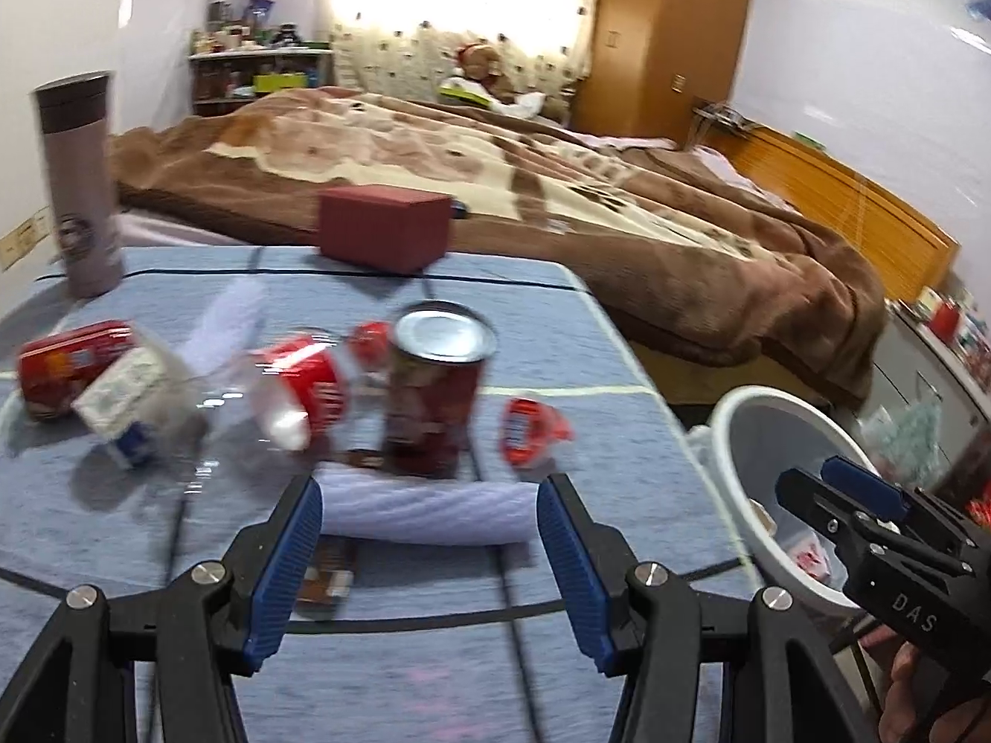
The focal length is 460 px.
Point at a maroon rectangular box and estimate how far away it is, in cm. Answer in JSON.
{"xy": [386, 229], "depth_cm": 37.8}
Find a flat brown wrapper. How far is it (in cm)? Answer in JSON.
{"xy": [326, 571], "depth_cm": 18.9}
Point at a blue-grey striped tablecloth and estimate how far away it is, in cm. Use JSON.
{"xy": [62, 545], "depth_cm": 16.7}
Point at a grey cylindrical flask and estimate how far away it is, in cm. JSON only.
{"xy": [81, 188], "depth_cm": 27.5}
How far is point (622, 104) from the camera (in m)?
1.794
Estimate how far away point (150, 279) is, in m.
0.362
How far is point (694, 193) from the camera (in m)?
1.002
